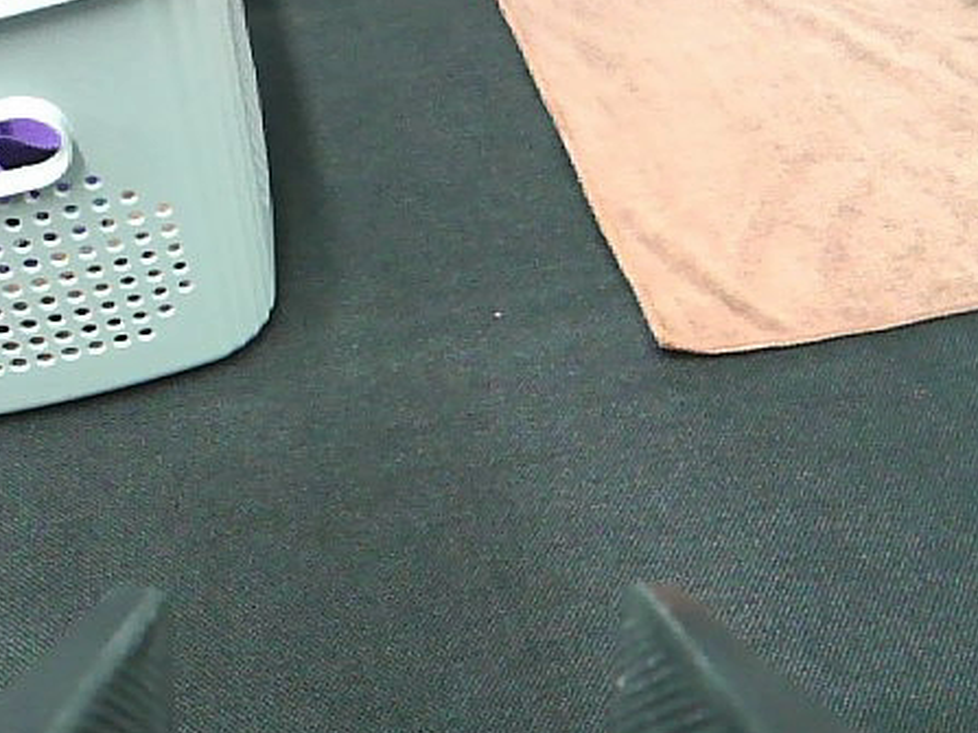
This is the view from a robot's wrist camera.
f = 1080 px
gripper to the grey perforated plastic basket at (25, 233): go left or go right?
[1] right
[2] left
[2]
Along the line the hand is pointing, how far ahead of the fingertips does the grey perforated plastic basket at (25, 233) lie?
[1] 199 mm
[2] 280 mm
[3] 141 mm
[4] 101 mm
[2]
